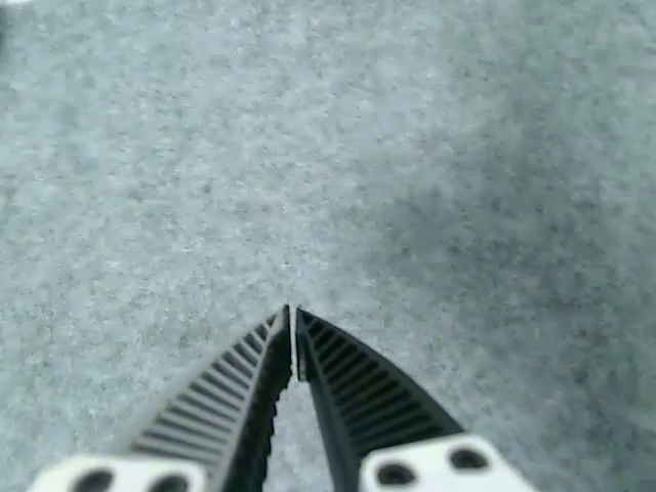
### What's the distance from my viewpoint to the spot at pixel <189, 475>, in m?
0.07 meters.

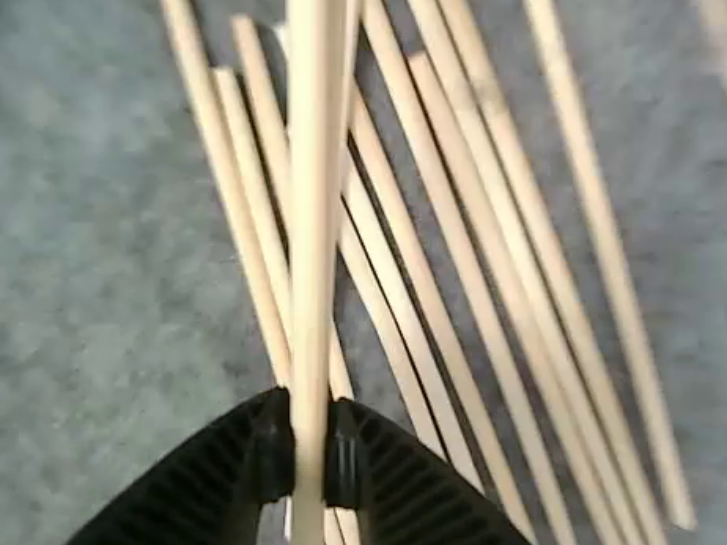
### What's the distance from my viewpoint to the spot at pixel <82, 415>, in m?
0.20 meters.

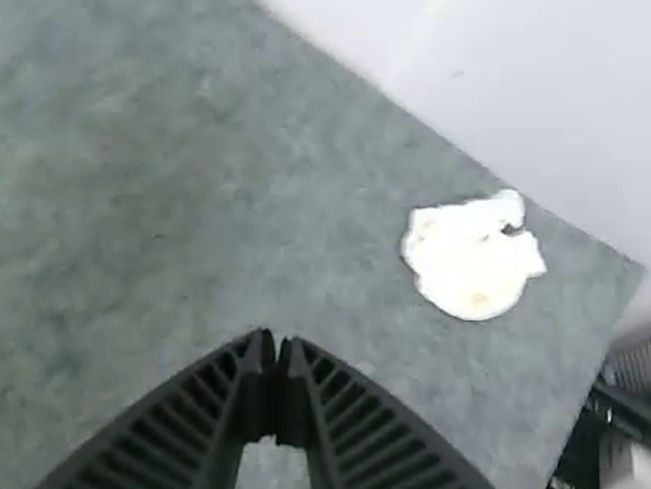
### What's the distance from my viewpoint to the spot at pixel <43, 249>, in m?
0.33 meters.

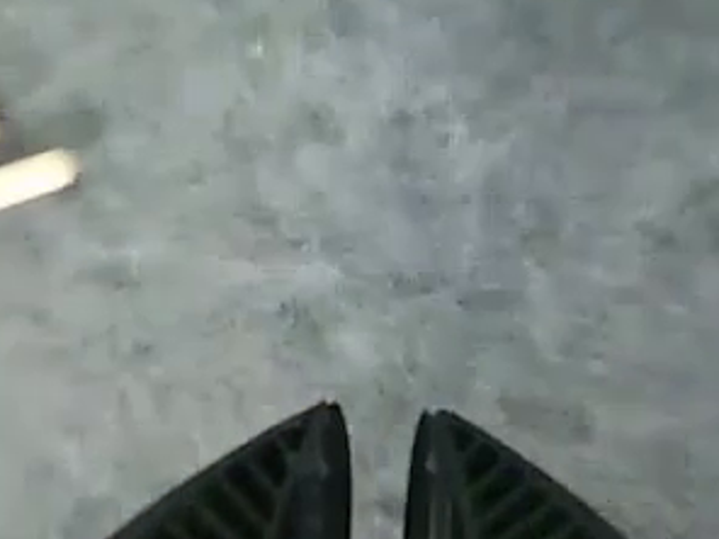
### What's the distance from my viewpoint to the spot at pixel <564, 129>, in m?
0.17 meters.

